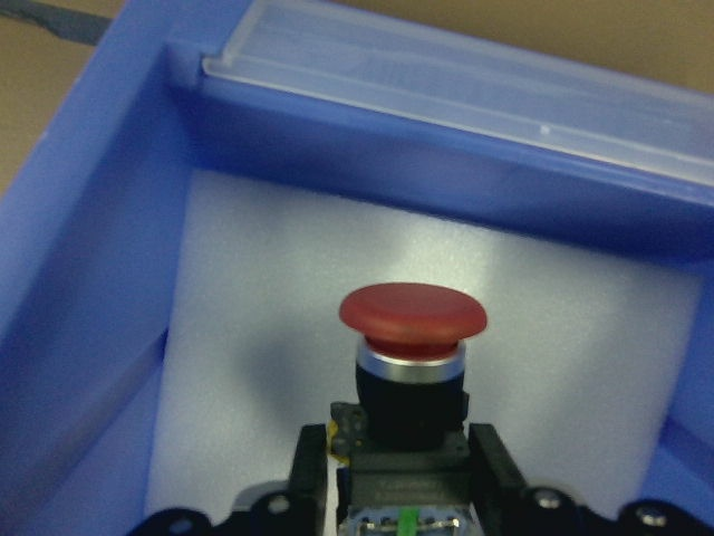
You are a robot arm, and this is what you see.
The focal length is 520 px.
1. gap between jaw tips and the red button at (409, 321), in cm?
5.5
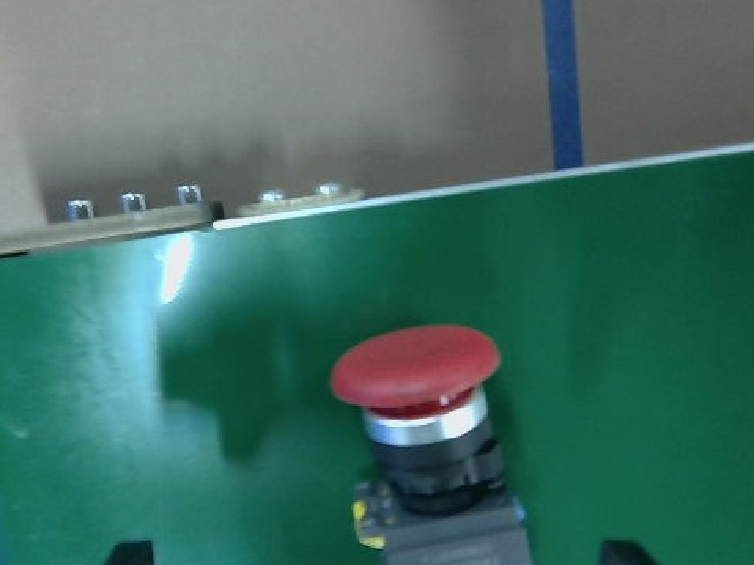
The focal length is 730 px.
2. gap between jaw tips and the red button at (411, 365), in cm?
4.4
